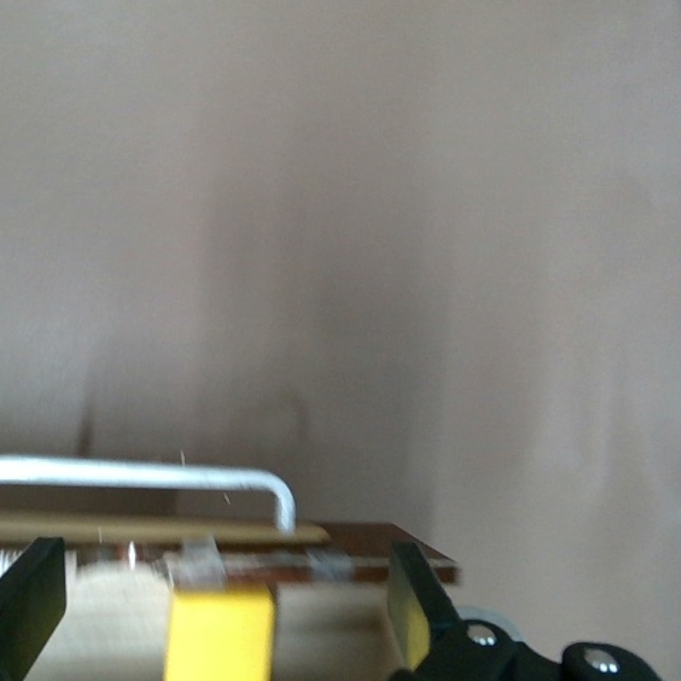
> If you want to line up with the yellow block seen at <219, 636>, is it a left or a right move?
Left, as far as I can tell.
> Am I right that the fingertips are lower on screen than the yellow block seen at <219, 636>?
No.
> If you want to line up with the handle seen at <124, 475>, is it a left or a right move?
Left, as far as I can tell.
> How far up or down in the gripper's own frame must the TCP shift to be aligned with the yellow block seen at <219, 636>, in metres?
Move the gripper 0.085 m down.
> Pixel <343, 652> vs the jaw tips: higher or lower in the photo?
In the photo, pixel <343, 652> appears lower than the jaw tips.
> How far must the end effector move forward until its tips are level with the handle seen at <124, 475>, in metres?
Roughly 0.163 m ahead of the tips.
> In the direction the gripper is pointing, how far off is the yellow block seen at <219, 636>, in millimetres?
Roughly 91 mm ahead of the tips.
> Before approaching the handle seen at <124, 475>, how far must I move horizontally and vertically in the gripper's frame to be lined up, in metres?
The gripper should go 0.073 m left and 0.030 m down.
